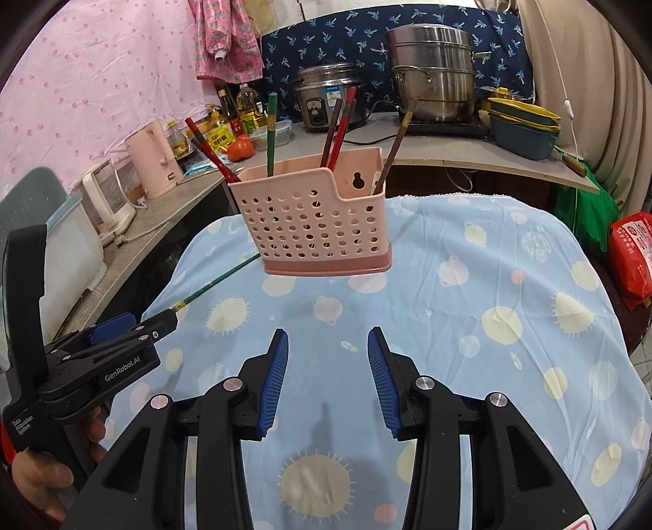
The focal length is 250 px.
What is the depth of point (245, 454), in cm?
18.5
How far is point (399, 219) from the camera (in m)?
0.36
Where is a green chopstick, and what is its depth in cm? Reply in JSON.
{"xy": [272, 102], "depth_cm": 19.0}
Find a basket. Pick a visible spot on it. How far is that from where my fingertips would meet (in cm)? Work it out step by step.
Where the fingertips would meet: pixel (329, 343), depth ≈ 12.9 cm
Basket: pixel (313, 221), depth ≈ 28.7 cm
Ahead = object depth − fingertip depth = 28.7 − 12.9 = 15.8 cm
Right of the fingertips ≈ -1.8 cm
Down from the fingertips ≈ -9.7 cm
Distance = √(ahead² + right² + down²) = √(15.8² + (-1.8)² + (-9.7)²) = 18.6 cm
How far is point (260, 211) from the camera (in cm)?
29.8
